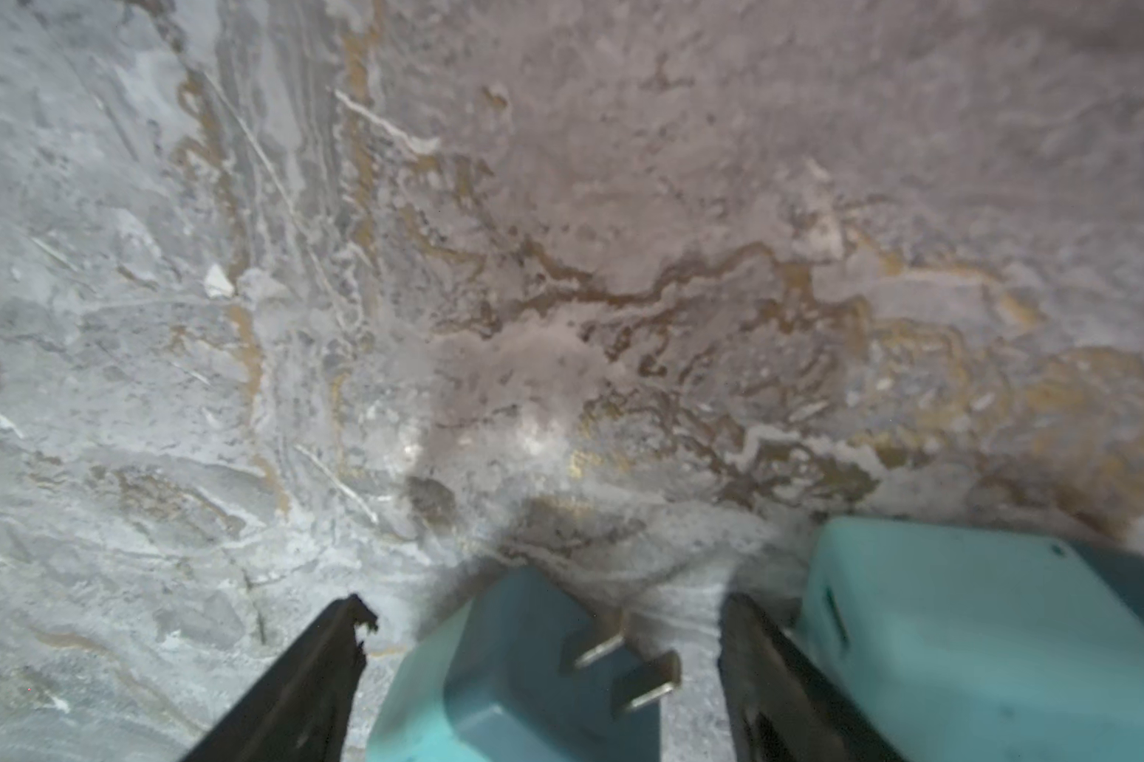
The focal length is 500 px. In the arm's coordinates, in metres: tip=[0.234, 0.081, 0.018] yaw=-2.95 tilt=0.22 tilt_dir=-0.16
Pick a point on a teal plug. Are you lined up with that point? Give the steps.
Teal plug: at (520, 707)
Where the gripper would land: (552, 630)
Offset right in the image ≈ -0.003 m
Offset up in the image ≈ 0.002 m
Image right, in the arm's axes = (cos(yaw), sin(yaw)) = (cos(-2.95), sin(-2.95)) = (-0.982, -0.190)
Image up, in the arm's axes = (-sin(yaw), cos(yaw)) = (0.190, -0.982)
Move = offset right * image right + offset up * image up = -0.003 * (-0.982, -0.190) + 0.002 * (0.190, -0.982) = (0.003, -0.001) m
Goal = tip + move = (0.234, 0.081) + (0.003, -0.001) = (0.237, 0.080) m
Length of the move = sqrt(0.003^2 + (-0.001)^2) = 0.003 m
Lined up (within 0.02 m)? 0.003 < 0.02, so yes
